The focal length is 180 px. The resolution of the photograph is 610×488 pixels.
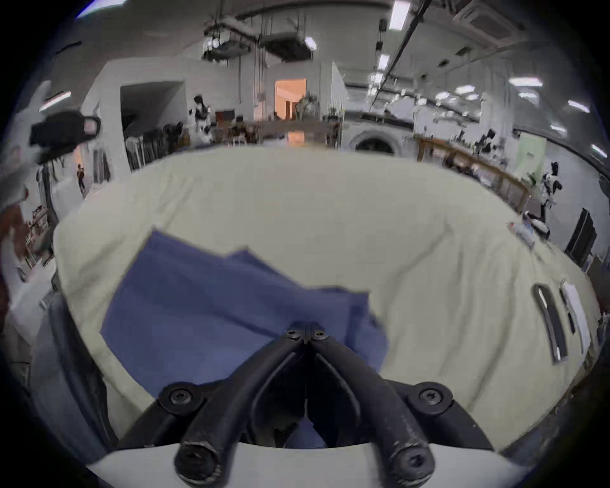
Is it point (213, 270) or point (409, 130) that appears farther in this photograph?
point (409, 130)

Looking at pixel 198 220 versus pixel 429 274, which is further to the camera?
pixel 198 220

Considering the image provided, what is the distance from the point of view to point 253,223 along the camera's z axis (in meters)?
0.267

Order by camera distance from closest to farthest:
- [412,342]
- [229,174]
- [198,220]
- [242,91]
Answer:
[412,342]
[198,220]
[229,174]
[242,91]

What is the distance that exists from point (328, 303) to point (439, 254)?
19.1 cm

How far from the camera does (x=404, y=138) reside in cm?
112.7

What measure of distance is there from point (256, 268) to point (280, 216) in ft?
0.372

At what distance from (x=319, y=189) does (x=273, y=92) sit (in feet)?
22.492

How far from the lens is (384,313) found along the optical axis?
157mm

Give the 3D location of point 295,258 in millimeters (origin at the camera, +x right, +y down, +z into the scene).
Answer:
(-11, 16, 210)

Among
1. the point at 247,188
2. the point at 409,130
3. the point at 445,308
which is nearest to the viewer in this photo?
the point at 445,308

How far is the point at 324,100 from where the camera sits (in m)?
4.679

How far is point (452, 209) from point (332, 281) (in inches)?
15.72

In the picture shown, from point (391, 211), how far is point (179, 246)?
356 millimetres

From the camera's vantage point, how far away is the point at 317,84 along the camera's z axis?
4.359 meters

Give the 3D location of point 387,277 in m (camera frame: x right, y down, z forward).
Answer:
(0.094, 0.038, 0.189)

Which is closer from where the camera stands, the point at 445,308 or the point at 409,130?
the point at 445,308

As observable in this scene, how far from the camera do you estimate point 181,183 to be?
1.369 ft

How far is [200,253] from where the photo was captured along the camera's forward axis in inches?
8.04

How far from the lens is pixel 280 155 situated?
68.2 cm

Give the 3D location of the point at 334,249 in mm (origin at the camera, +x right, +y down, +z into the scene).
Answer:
(37, 7, 224)

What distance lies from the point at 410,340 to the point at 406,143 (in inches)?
60.08

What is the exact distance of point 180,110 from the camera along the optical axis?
3168mm
